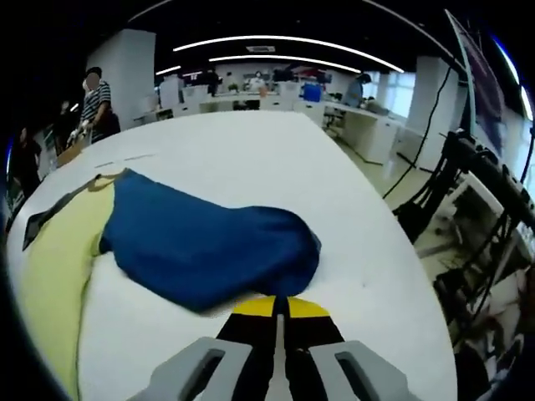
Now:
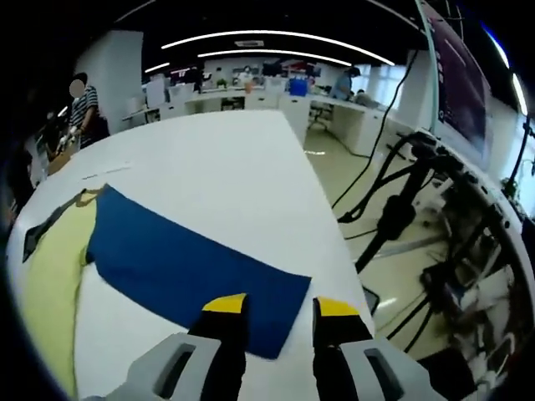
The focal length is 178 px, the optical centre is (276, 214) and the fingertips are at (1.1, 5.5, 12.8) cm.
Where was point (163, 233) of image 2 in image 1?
[193, 215]
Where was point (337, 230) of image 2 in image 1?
[392, 222]
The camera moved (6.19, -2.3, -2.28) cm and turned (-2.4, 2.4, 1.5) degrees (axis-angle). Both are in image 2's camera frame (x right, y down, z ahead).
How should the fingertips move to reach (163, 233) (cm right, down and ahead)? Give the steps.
In image 1: (193, 215)
Lens distortion: too large to triangulate
Depth ≈ 19.1 cm
Right of the camera ≈ -14.2 cm
Down from the camera ≈ 2.4 cm
From the fingertips = (right, down, depth) − fingertips = (-14.2, 2.4, 19.1) − (1.1, 5.5, 12.8) = (-15.3, -3.1, 6.3) cm
Would closing now pinch that exact spot? no
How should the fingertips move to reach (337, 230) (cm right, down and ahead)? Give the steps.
In image 1: (392, 222)
Lens distortion: too large to triangulate
Depth ≈ 22.1 cm
Right of the camera ≈ 7.9 cm
Down from the camera ≈ 2.1 cm
From the fingertips = (right, down, depth) − fingertips = (7.9, 2.1, 22.1) − (1.1, 5.5, 12.8) = (6.8, -3.4, 9.3) cm
Would closing now pinch that exact spot? no
